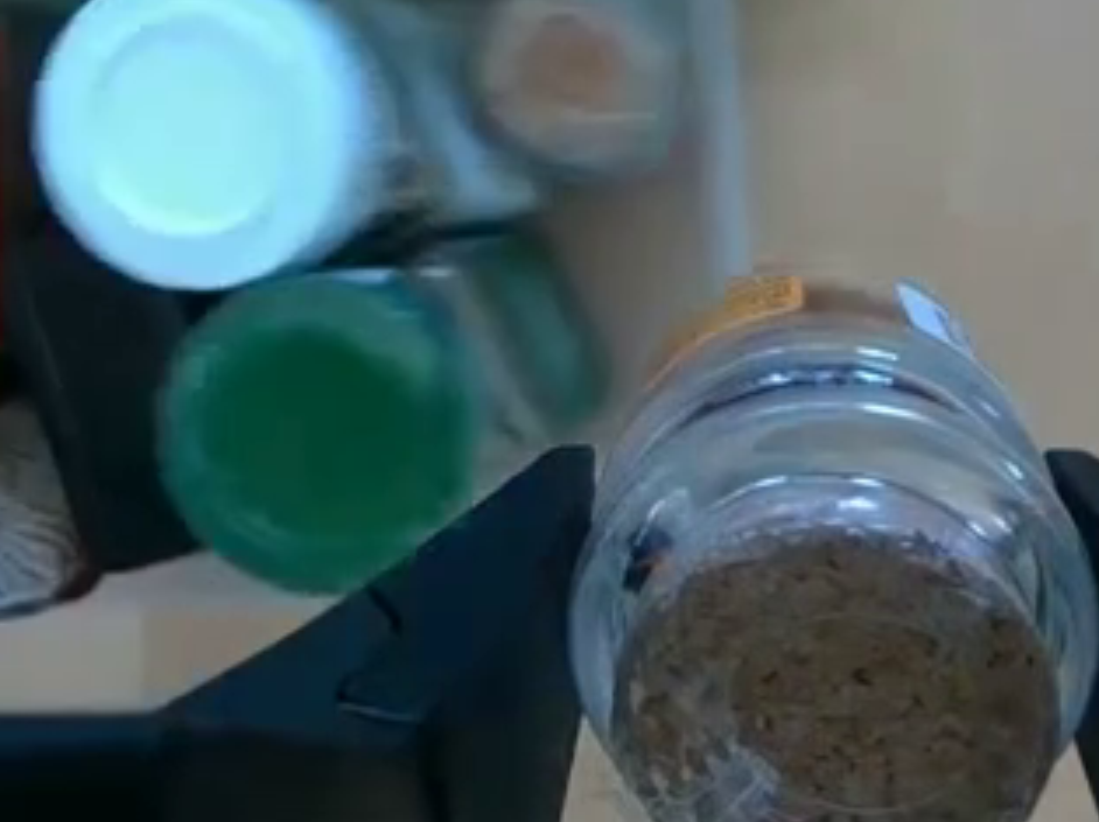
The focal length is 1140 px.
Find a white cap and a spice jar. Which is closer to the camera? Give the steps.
White cap: at (211, 103), depth ≈ 15.0 cm
Spice jar: at (831, 592), depth ≈ 7.8 cm
Comparison: 7.8 < 15.0
Answer: spice jar
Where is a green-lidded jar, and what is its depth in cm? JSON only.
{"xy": [372, 383], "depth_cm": 15.2}
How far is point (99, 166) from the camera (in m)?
0.152
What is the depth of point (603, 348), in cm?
25.3
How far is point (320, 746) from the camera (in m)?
0.047
